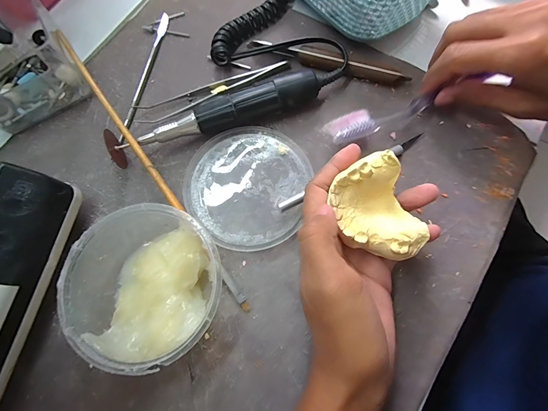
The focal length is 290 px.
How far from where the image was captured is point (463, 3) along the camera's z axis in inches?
11.55

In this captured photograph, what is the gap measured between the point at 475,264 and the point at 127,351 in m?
0.252

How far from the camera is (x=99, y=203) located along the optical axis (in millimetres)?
243

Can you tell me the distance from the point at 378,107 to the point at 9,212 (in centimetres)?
28.7

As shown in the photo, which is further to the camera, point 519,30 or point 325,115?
point 325,115

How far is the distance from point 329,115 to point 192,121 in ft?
0.389

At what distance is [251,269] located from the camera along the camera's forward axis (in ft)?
0.740

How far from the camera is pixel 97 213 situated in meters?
0.242

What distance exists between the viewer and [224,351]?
0.688 ft

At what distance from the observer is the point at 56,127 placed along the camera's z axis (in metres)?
0.266

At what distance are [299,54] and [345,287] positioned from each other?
21.5 centimetres

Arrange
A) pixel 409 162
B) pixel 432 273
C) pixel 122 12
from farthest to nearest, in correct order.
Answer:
1. pixel 122 12
2. pixel 409 162
3. pixel 432 273

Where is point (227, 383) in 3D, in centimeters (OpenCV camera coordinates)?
(-3.2, 12.4, 20.3)

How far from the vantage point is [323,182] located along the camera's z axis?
0.205m

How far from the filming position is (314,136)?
10.04 inches

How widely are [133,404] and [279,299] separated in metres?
0.121

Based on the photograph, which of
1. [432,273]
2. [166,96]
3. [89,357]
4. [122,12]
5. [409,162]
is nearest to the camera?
[89,357]

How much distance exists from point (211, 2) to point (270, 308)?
0.303m

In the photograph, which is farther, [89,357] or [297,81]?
[297,81]

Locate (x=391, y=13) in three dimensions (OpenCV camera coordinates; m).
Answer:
(0.095, -0.155, 0.236)

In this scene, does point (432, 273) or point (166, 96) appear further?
point (166, 96)

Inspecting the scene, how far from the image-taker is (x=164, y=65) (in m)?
0.282

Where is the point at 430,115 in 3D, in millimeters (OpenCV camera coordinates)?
(137, -79, 255)
